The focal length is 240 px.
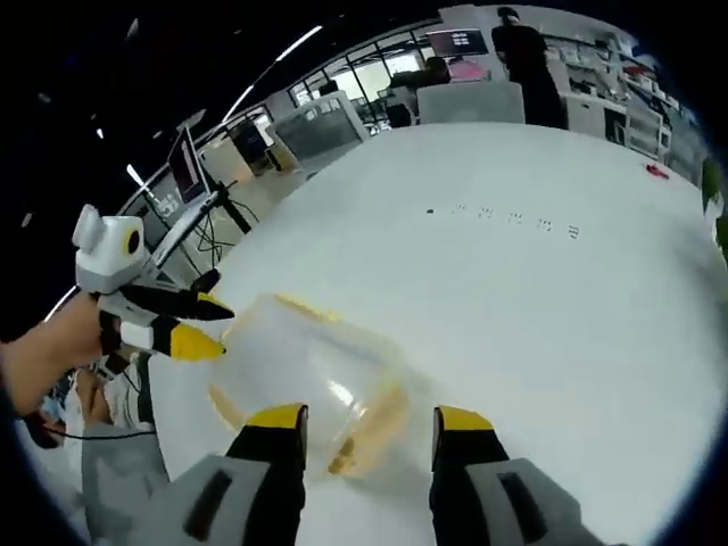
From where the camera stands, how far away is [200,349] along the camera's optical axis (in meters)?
0.165

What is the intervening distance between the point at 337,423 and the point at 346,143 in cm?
120.4

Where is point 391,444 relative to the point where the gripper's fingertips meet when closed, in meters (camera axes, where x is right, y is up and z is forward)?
(0.010, -0.066, 0.034)

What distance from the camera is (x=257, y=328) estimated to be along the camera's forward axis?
1.041 ft

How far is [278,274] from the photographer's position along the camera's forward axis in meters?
0.385

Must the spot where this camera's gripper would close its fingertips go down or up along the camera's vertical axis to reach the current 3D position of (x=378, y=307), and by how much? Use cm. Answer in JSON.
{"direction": "up", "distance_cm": 3.7}

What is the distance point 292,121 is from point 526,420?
4.094ft

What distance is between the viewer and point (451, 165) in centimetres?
41.3

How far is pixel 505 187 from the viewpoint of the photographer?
0.307m

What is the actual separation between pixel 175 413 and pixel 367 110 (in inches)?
165.95

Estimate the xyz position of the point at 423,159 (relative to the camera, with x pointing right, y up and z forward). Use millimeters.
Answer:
(135, 300, 478)

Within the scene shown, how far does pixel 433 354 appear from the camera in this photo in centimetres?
19.9

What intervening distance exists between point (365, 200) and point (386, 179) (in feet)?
0.284

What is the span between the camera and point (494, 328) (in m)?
0.189

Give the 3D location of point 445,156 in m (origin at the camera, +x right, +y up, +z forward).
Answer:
(0.180, 0.300, 0.453)

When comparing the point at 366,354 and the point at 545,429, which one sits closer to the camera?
the point at 545,429

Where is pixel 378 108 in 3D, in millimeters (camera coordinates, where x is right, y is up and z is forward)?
(216, 2869, 2973)

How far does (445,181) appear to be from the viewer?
0.378m

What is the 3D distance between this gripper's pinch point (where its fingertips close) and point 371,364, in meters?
0.090

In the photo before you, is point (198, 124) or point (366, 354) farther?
point (198, 124)

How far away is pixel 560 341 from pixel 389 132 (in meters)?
0.924

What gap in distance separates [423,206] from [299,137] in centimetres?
97.6

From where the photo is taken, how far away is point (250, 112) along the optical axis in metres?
3.584

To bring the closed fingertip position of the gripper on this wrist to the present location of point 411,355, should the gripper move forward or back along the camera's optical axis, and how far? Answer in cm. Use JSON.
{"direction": "forward", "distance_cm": 7.9}

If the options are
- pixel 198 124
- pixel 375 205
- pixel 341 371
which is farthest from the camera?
pixel 198 124

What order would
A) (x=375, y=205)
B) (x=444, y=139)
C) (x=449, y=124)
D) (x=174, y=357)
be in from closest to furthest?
(x=174, y=357) → (x=375, y=205) → (x=444, y=139) → (x=449, y=124)

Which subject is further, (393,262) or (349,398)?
(393,262)
